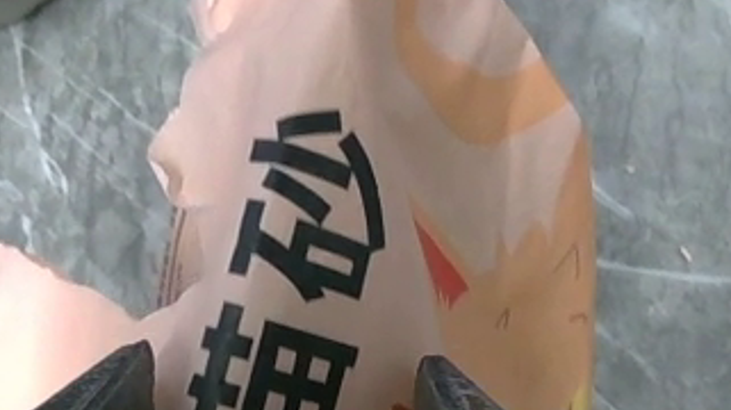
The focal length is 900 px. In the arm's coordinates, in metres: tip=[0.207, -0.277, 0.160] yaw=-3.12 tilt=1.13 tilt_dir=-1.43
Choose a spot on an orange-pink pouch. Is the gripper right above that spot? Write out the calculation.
Orange-pink pouch: pixel (370, 151)
Where the gripper would land: (285, 373)
Error right in the image ~ 0.017 m
Error up in the image ~ 0.034 m
Image right, in the arm's axes = (cos(yaw), sin(yaw)) = (cos(-3.12), sin(-3.12)) = (-1.000, -0.022)
Image up, in the arm's axes = (-sin(yaw), cos(yaw)) = (0.022, -1.000)
Move = error right * image right + error up * image up = 0.017 * (-1.000, -0.022) + 0.034 * (0.022, -1.000) = (-0.016, -0.034) m
Goal = tip + move = (0.207, -0.277) + (-0.016, -0.034) = (0.191, -0.311) m
Length of the move = sqrt((-0.016)**2 + (-0.034)**2) = 0.038 m
Lined up (within 0.02 m)? 0.038 >= 0.02, so no
